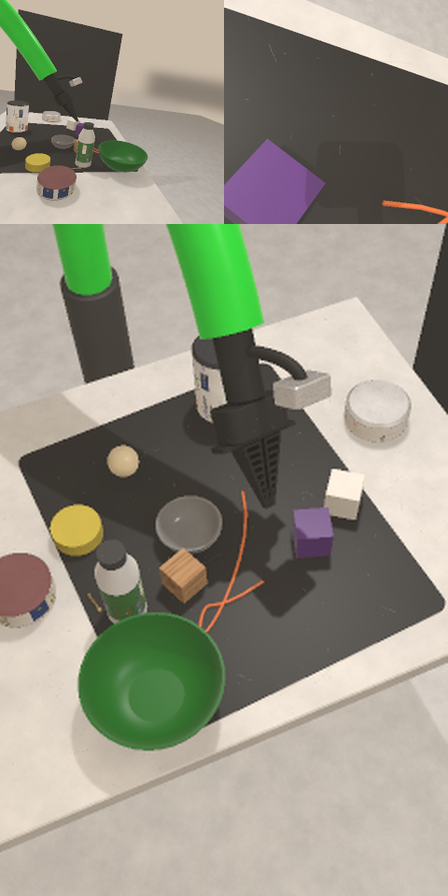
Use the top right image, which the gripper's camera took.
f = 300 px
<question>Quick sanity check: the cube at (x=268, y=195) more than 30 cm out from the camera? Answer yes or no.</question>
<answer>No.</answer>
